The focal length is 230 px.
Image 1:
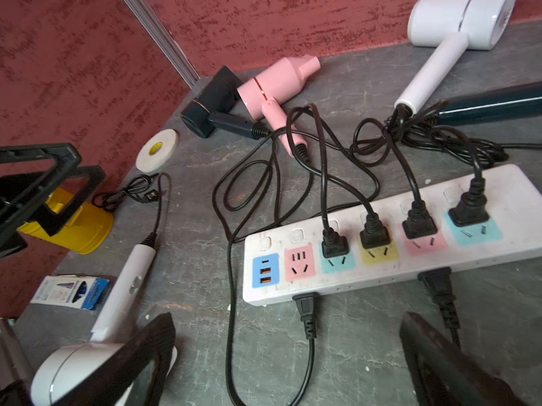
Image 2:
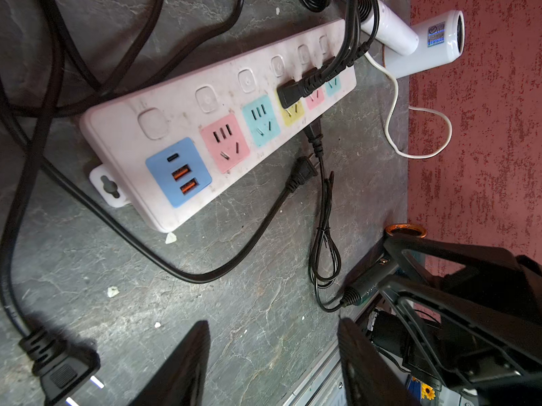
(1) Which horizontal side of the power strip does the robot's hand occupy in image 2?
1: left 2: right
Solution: 2
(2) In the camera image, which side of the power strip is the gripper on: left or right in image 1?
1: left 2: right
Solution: 1
